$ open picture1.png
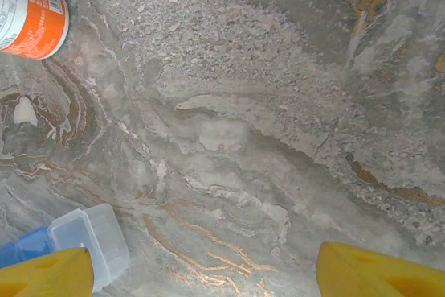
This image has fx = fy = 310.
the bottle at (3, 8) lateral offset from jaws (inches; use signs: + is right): -3.6
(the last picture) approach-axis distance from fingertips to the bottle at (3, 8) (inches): 3.4
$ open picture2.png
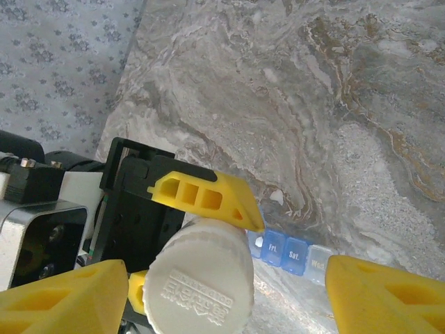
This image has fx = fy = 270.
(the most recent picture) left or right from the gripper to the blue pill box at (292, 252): right
